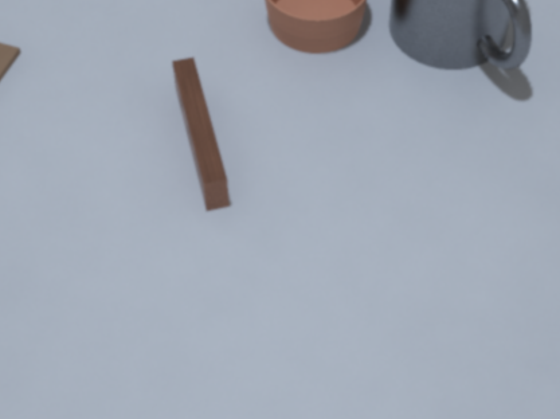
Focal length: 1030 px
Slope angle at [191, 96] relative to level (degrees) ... 0 degrees
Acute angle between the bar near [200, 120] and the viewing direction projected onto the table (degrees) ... 13 degrees
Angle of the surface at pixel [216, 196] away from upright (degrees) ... 0 degrees
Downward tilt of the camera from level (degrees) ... 55 degrees
